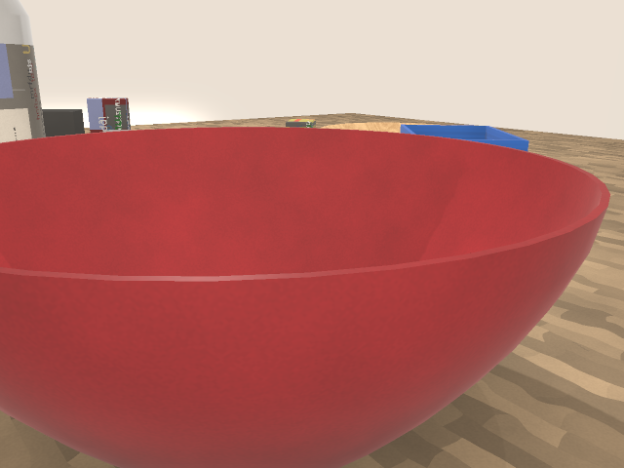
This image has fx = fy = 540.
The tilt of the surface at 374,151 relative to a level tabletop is 78 degrees.
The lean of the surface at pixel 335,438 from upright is 33 degrees.
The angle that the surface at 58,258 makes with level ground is 55 degrees.
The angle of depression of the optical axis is 17 degrees.
